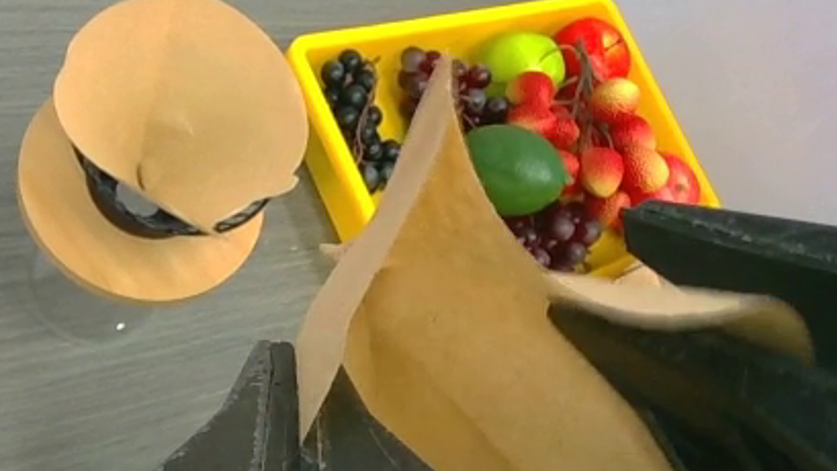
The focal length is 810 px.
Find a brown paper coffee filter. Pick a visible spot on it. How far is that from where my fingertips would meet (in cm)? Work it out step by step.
Where the fingertips would meet: at (296, 371), depth ~ 14.9 cm
Brown paper coffee filter: at (179, 99), depth ~ 37.1 cm
Forward = object depth - fingertip depth = 37.1 - 14.9 = 22.2 cm
Right of the fingertips ~ -5.9 cm
Down from the fingertips ~ -9.8 cm
Straight-line distance = sqrt(forward**2 + right**2 + down**2) = sqrt(22.2**2 + (-5.9)**2 + (-9.8)**2) = 25.0 cm
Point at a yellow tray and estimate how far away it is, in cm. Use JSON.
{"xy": [461, 33], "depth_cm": 66.3}
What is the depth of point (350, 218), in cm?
56.7
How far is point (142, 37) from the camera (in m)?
0.341
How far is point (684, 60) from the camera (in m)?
0.795
